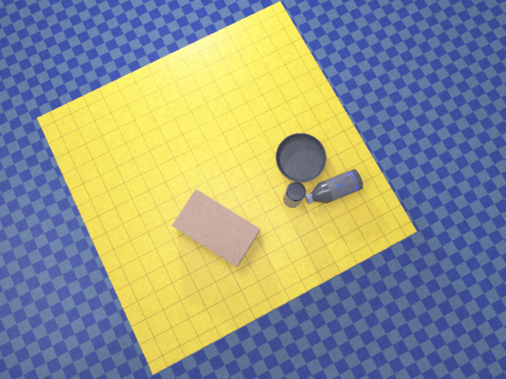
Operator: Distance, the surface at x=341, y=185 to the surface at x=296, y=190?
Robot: 15.3 cm
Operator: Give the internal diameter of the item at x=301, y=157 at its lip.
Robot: 14.5 cm
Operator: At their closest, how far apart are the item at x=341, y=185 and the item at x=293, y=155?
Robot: 1.7 cm
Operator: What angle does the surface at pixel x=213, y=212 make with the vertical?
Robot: 90 degrees
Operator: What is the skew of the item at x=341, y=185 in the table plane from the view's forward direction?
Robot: 70 degrees
